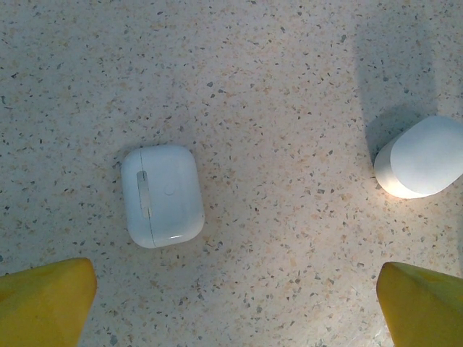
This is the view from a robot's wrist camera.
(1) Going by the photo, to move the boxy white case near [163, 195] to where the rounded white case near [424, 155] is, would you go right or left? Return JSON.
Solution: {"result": "right"}
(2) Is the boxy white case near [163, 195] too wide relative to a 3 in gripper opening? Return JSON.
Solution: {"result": false}
